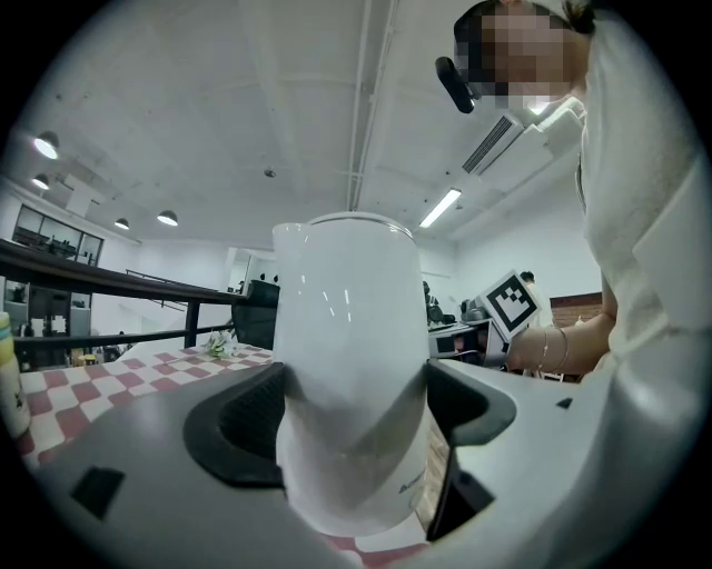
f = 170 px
Please report the distance between the lens and the kettle near (x=349, y=366).
Answer:
7 centimeters
Could you check if the surface at (x=457, y=352) is closer to the camera than 8 centimeters?
Answer:
no
Which would the camera see as farther away: the surface at (x=257, y=199) or the surface at (x=488, y=152)?
Answer:
the surface at (x=257, y=199)
Would the surface at (x=302, y=196) be farther from the viewpoint than the surface at (x=447, y=211)?
Answer:
yes
So how far away from us is the surface at (x=490, y=196) in this picture?
Answer:
227 centimeters
